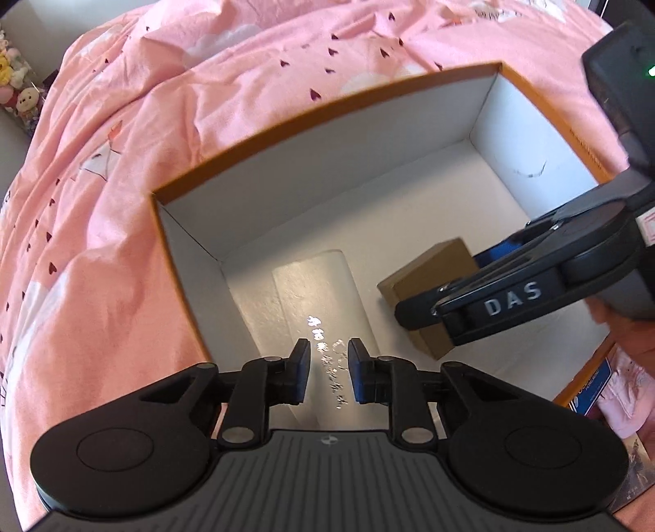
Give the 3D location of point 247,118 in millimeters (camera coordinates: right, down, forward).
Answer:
(-82, -156, 270)

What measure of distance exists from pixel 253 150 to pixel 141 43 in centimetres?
41.7

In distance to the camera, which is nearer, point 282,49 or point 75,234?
point 75,234

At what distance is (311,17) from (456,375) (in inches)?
19.49

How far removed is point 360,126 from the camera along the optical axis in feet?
0.658

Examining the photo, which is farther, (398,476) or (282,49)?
(282,49)

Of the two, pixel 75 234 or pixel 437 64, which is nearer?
pixel 75 234

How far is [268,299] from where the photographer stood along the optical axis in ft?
0.813

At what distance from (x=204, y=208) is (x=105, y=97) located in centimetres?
37.7

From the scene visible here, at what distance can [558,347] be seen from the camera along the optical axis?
0.223 m

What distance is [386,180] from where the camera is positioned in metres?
0.281

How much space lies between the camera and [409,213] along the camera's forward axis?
0.271m

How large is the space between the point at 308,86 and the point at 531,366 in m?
0.348

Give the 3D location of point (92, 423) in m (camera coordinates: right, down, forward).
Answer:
(-0.055, 0.035, 0.049)

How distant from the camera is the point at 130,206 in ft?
0.747

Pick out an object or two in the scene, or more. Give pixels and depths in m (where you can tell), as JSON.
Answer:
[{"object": "white case", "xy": [310, 294]}, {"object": "pink sheet", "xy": [102, 204], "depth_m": 0.232}, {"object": "orange-rimmed box", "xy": [327, 106], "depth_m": 0.170}]

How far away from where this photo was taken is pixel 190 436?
0.055 metres

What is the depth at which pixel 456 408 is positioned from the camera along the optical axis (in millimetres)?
77
